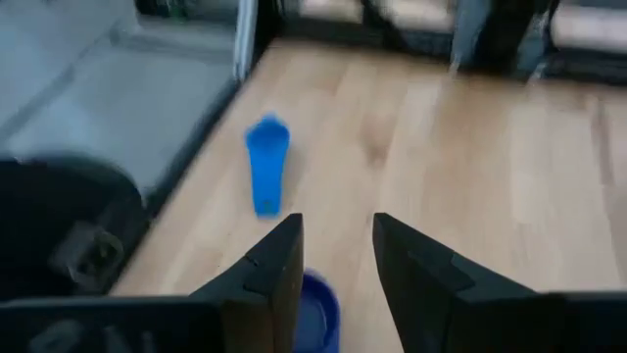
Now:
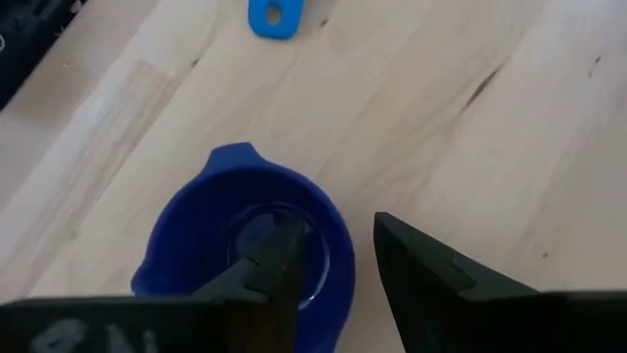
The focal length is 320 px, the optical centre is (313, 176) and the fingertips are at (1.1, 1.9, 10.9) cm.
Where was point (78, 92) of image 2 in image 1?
[162, 267]
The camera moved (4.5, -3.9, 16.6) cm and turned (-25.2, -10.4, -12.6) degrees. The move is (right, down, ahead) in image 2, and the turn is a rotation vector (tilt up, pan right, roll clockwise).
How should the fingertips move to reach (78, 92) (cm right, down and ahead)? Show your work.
Same point in image 1: (162, 267)
Lens distortion: small
With the camera's turn undone = (162, 267) rotated by (25.2, 10.4, 12.6) degrees = (229, 96)
Parallax in x = 229 - 78 = 151 px
Pixels from centre = 229 - 313 = -84 px
Depth = (focal length * move right - pixels from centre * move ahead) / parallax = (320 * 4.5 - (-84) * 16.6) / 151 = (1440 - (-1394.4)) / 151 = 2834.4 / 151 = 18.8 cm
Right of the camera: about -14.0 cm
Down from the camera: about -4.9 cm
Offset = (right, down, depth) - fingertips = (-14.0, -4.9, 18.8) - (1.1, 1.9, 10.9) = (-15.1, -6.8, 7.9) cm
Is that point where the fingertips would close? no
